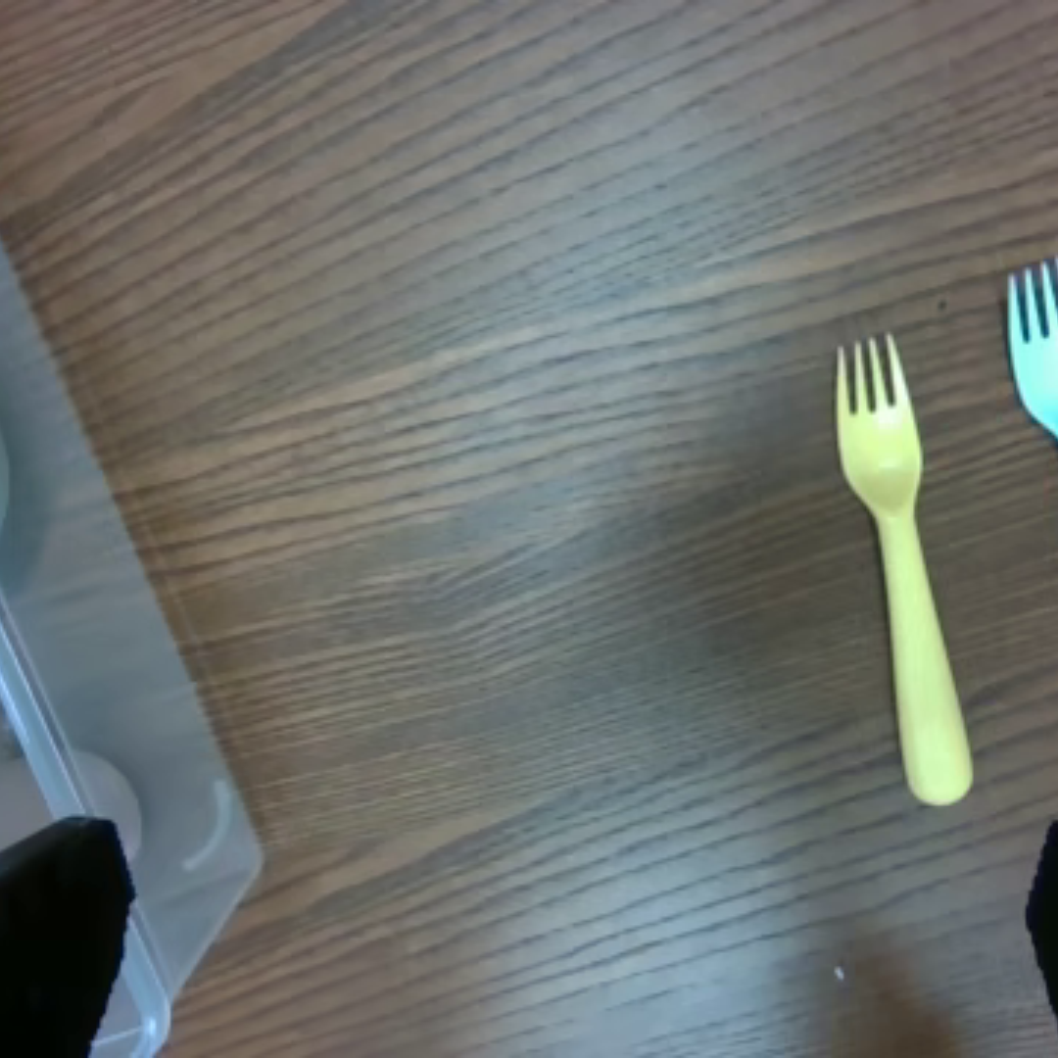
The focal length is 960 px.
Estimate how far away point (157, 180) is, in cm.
33.2
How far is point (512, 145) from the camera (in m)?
0.316
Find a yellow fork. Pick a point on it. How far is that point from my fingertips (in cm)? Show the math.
Where the fingertips would meet: pixel (562, 875), depth ≈ 9.5 cm
Yellow fork: pixel (883, 456), depth ≈ 30.9 cm
Forward = object depth − fingertip depth = 30.9 − 9.5 = 21.4 cm
Right of the fingertips ≈ 10.3 cm
Down from the fingertips ≈ -5.7 cm
Total distance = √(forward² + right² + down²) = √(21.4² + 10.3² + (-5.7)²) = 24.4 cm
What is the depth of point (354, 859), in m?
0.363
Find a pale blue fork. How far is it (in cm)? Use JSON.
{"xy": [1053, 342], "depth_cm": 29.7}
